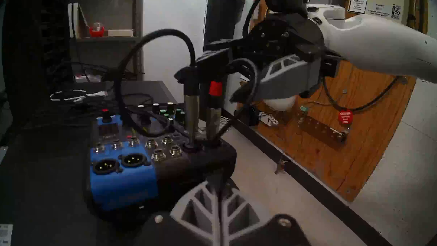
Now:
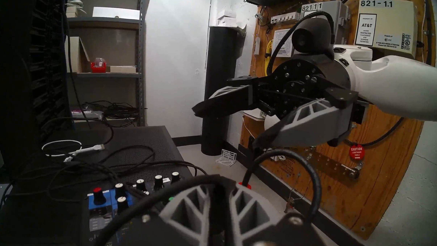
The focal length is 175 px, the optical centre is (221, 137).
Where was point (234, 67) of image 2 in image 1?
[232, 32]
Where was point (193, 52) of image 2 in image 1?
[191, 16]
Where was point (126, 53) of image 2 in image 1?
[123, 17]
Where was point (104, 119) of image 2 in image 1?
[102, 83]
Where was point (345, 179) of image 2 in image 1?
[332, 142]
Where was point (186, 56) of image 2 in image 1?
[184, 20]
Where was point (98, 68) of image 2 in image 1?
[96, 32]
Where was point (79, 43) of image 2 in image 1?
[78, 9]
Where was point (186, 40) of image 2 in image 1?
[184, 4]
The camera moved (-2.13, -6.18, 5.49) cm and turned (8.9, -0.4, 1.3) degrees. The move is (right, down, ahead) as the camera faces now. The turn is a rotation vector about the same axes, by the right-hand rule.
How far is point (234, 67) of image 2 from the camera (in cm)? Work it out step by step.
Match in image 1: (232, 32)
Lens distortion: small
Without the rotation = (232, 32) rotated by (-8.9, 0.4, -1.3) degrees = (230, 66)
Parallax in x = 230 − 234 = -4 px, too small to triangulate
Depth by eye ≈ 166.9 cm
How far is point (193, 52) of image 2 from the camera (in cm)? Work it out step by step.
Match in image 1: (191, 16)
Lens distortion: too large to triangulate
Depth by eye ≈ 167.0 cm
